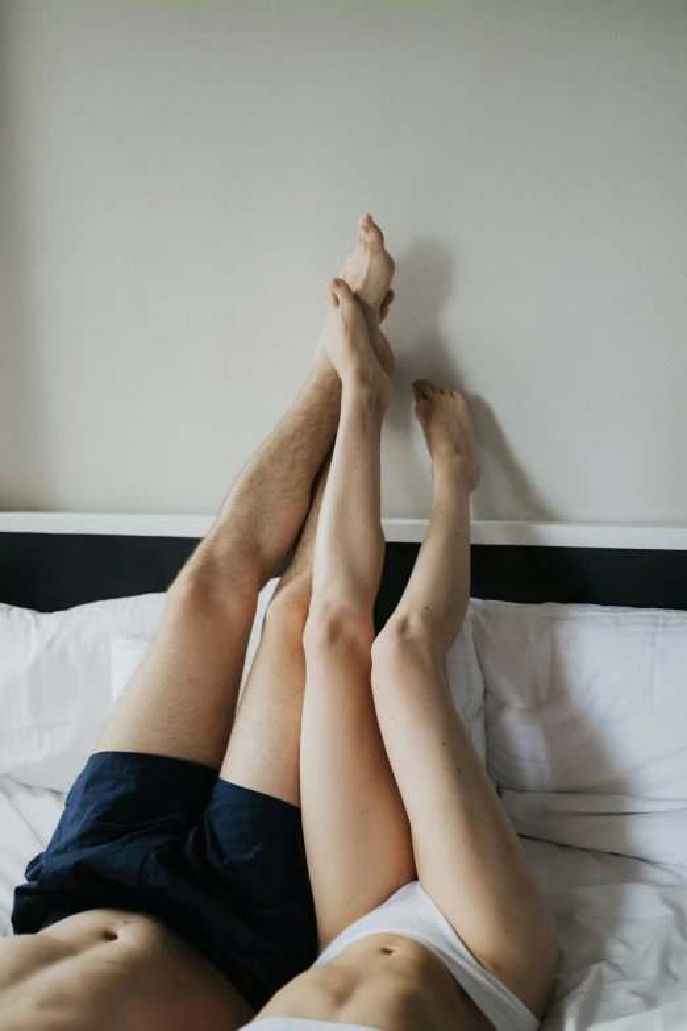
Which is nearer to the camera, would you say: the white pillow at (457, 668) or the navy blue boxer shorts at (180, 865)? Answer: The navy blue boxer shorts
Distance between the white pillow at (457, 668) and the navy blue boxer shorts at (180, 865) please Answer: 57.0 centimeters
